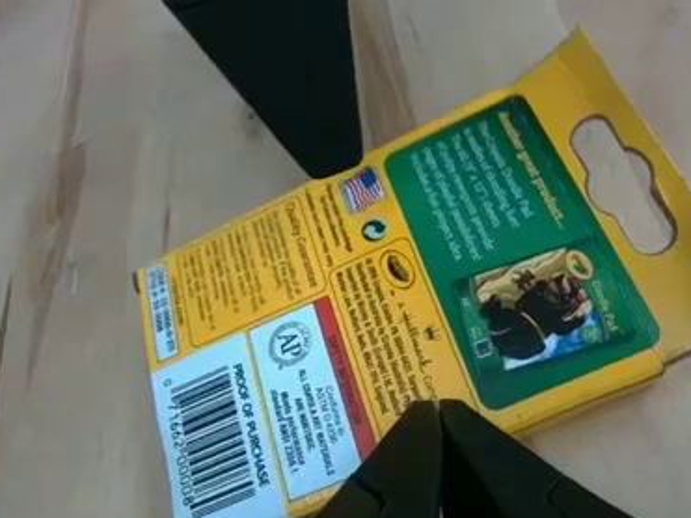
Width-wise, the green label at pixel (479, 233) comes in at 3.2cm.
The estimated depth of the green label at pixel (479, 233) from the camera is 12.0cm.
